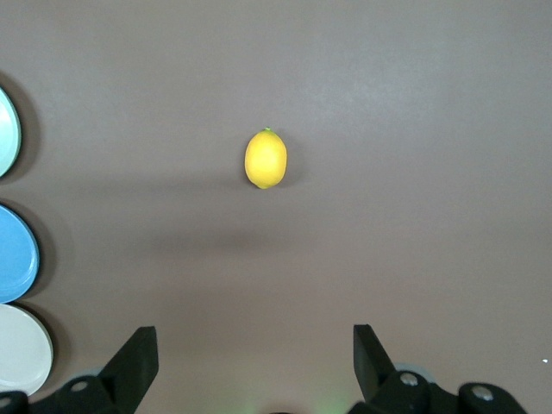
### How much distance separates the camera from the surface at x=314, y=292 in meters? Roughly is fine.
The depth is 0.61 m.

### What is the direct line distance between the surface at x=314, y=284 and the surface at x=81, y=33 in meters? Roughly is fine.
0.57 m

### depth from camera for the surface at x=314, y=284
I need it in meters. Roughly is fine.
0.61 m or so.

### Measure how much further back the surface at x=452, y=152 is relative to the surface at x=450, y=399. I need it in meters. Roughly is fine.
by 0.45 m

